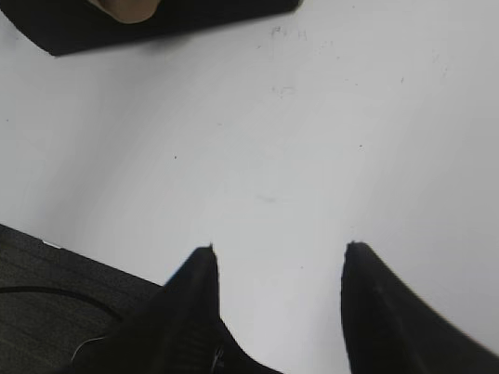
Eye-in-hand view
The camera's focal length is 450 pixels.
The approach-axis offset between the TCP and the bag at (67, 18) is 32.8 cm.
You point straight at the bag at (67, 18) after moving 17.8 cm left and 4.2 cm up.
